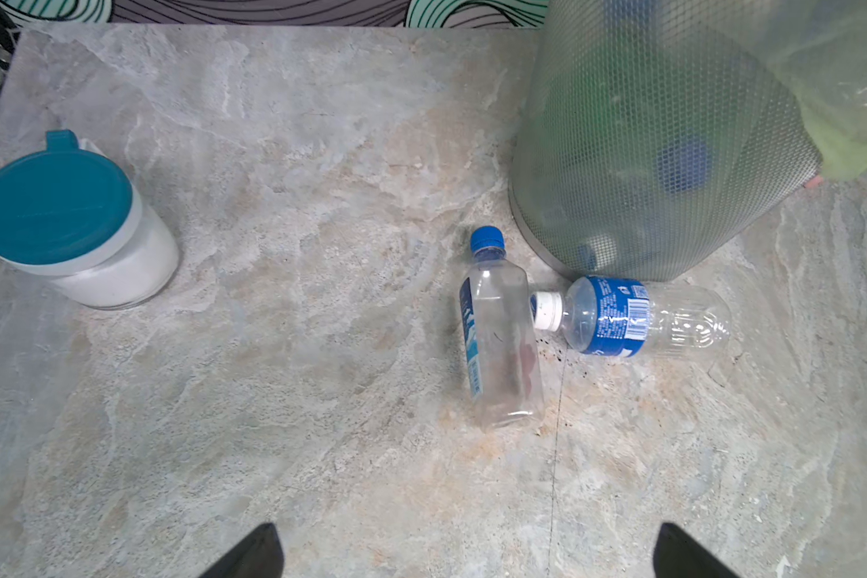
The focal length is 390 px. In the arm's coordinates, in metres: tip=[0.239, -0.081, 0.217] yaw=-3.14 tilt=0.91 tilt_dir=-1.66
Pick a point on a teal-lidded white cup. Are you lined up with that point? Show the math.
Teal-lidded white cup: at (73, 225)
Going straight down, the gripper lands at: (428, 521)
Error right in the image ≈ -0.239 m
Error up in the image ≈ 0.164 m
Image right, in the arm's axes = (cos(yaw), sin(yaw)) = (cos(-3.14), sin(-3.14)) = (-1.000, -0.002)
Image up, in the arm's axes = (-sin(yaw), cos(yaw)) = (0.002, -1.000)
Move = error right × image right + error up × image up = -0.239 × (-1.000, -0.002) + 0.164 × (0.002, -1.000) = (0.239, -0.164) m
Goal = tip + move = (0.239, -0.081) + (0.239, -0.164) = (0.478, -0.245) m
Length of the move = √(0.239² + (-0.164)²) = 0.290 m
Lined up (within 0.02 m)? 0.290 ≥ 0.02, so no
